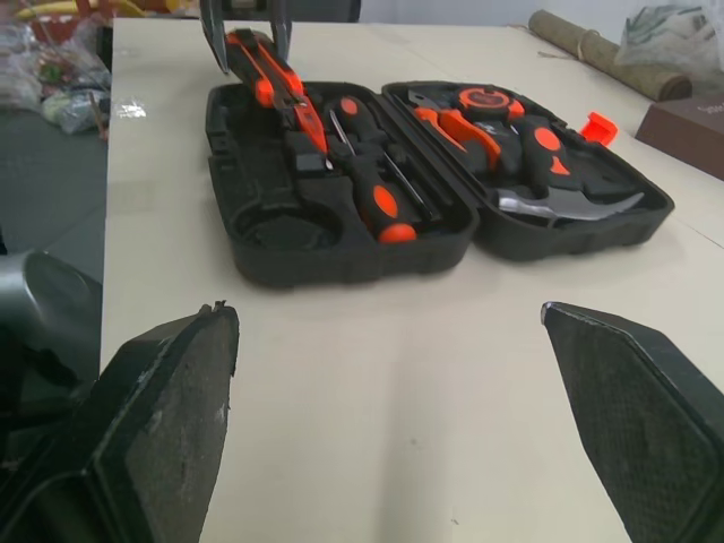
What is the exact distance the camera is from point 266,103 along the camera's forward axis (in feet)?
1.107

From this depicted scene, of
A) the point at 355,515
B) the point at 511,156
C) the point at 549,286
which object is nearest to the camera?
the point at 355,515

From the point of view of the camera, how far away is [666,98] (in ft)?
1.829

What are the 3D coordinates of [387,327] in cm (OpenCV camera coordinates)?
(1.4, 2.8, 22.1)

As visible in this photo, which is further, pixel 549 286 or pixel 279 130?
pixel 279 130

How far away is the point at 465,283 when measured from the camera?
251 mm

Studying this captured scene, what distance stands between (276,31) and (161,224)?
209mm

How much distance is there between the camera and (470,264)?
0.264m

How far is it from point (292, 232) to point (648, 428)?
202 mm

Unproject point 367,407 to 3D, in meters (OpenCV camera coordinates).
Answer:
(0.003, 0.057, 0.184)

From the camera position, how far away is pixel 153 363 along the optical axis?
0.211 feet

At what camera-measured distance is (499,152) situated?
32.7cm

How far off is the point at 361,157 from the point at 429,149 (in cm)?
5.4

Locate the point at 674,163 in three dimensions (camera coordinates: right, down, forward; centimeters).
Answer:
(30.3, -10.3, 41.9)

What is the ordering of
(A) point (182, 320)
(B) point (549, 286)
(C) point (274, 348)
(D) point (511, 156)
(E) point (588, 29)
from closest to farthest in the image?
(A) point (182, 320) → (C) point (274, 348) → (B) point (549, 286) → (D) point (511, 156) → (E) point (588, 29)

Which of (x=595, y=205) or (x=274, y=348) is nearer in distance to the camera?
(x=274, y=348)

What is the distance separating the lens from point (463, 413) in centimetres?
18.5

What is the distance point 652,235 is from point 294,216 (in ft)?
0.770

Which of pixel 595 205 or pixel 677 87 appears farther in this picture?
pixel 677 87

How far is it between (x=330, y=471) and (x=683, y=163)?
0.451 meters

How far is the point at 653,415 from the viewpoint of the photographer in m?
0.064

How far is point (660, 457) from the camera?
0.206 ft

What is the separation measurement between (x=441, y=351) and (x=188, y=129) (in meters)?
0.291
